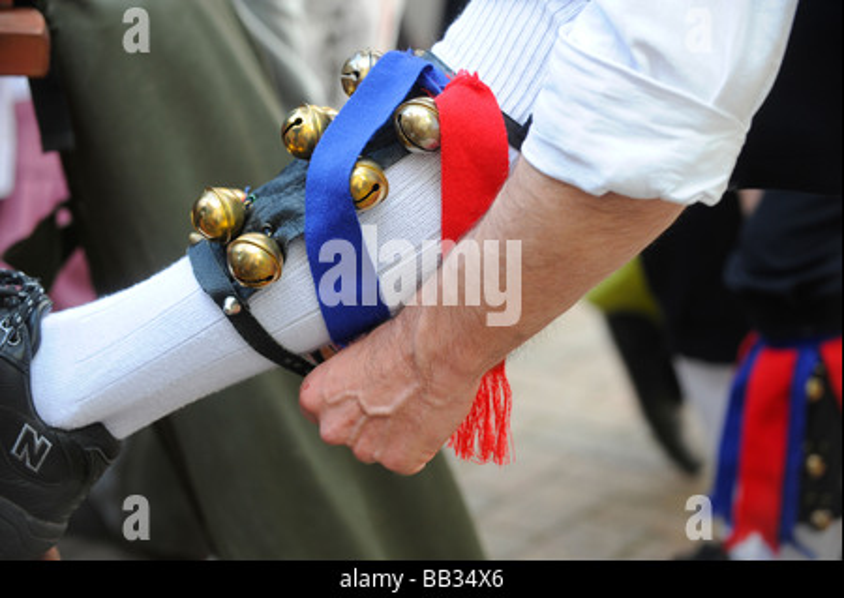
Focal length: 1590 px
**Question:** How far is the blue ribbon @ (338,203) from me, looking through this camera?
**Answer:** 39.3 inches

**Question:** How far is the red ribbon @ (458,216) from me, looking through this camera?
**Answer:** 39.8 inches

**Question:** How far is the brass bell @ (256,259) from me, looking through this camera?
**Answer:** 39.3 inches

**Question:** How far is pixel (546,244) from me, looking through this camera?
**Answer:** 37.4 inches

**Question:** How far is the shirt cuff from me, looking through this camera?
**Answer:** 35.9 inches

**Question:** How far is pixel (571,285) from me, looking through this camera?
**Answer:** 38.5 inches

